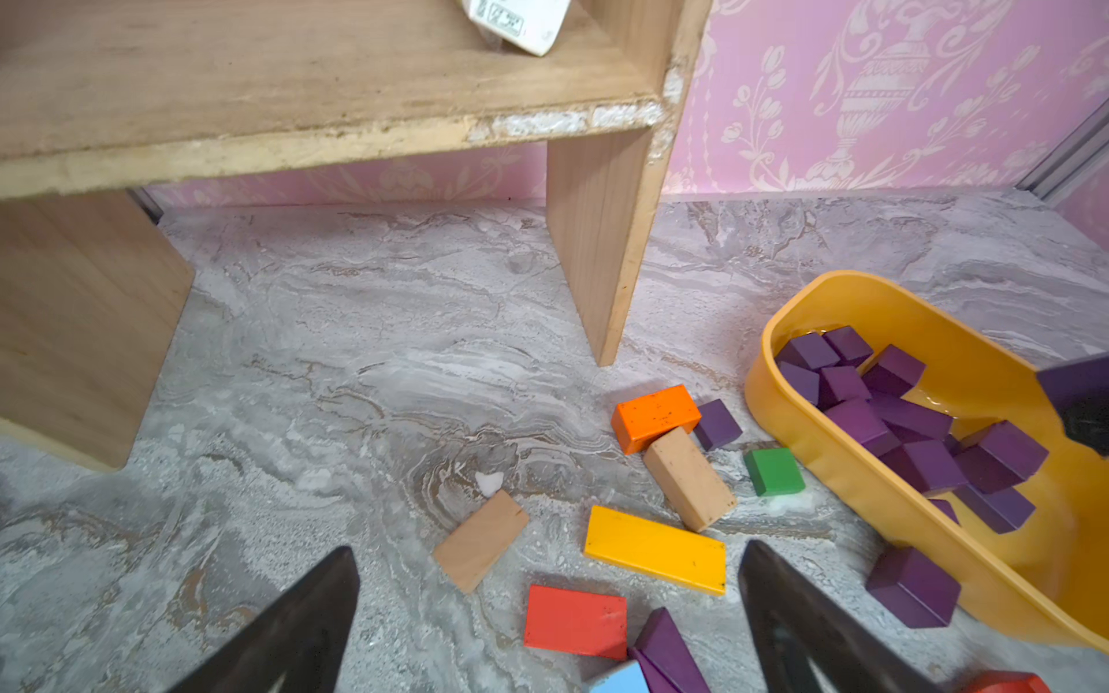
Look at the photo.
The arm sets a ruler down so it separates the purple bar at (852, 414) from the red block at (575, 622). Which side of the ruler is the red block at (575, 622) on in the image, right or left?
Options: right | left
left
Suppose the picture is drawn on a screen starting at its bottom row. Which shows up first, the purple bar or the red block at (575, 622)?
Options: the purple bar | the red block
the red block
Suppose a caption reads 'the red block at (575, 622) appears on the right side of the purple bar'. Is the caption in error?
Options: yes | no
yes
